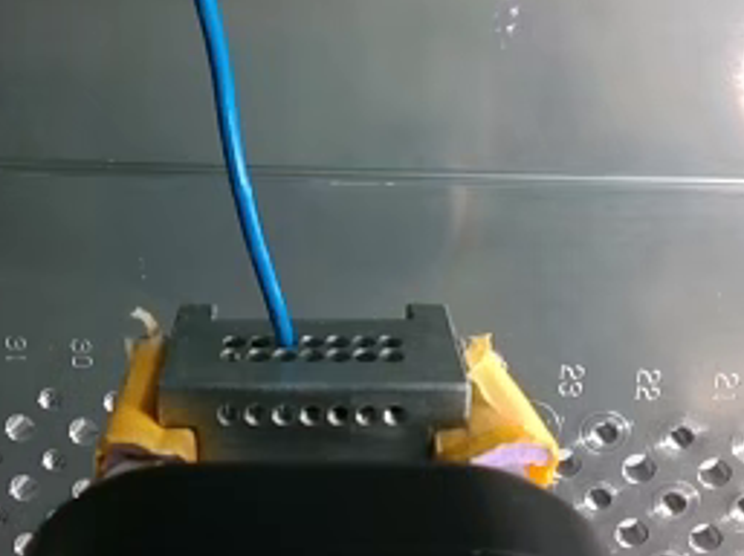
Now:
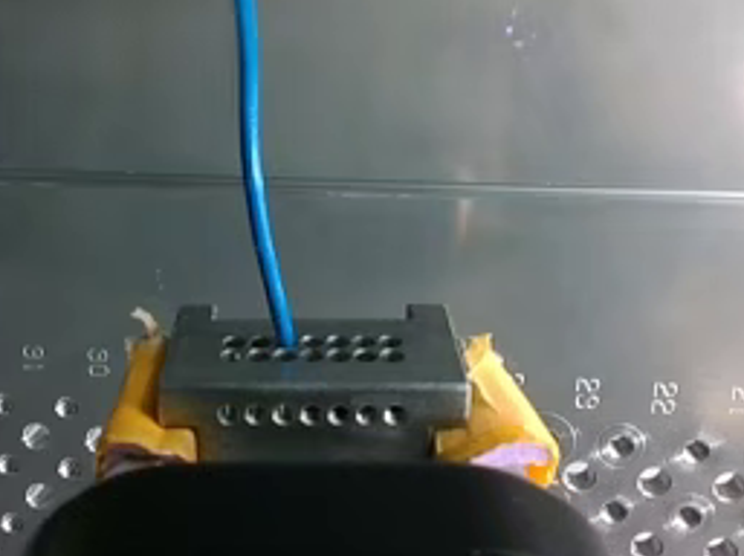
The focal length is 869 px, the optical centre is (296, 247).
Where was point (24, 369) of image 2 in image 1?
[7, 360]
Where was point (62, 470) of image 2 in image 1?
[46, 462]
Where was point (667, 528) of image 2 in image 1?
[651, 514]
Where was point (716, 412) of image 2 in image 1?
[700, 399]
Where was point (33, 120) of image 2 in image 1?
[13, 108]
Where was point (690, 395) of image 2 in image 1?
[674, 382]
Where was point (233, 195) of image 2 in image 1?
[217, 185]
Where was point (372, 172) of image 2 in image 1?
[355, 159]
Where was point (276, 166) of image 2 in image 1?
[260, 156]
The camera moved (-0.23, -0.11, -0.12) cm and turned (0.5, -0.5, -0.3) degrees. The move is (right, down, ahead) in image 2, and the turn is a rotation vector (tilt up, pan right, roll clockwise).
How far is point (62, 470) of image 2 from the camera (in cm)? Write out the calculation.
Same point in image 1: (46, 462)
Lens distortion: small
Corrected for the turn = (46, 462) rotated by (-0.5, 0.5, 0.3) degrees = (53, 468)
Disparity in x = 53 − 62 = -9 px, too small to triangulate
Depth ≈ 26.9 cm
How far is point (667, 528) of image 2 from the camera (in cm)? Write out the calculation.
Same point in image 1: (651, 514)
Lens distortion: small
Corrected for the turn = (651, 514) rotated by (-0.5, 0.5, 0.3) degrees = (659, 525)
Disparity in x = 659 − 667 = -8 px, too small to triangulate
Depth ≈ 24.5 cm
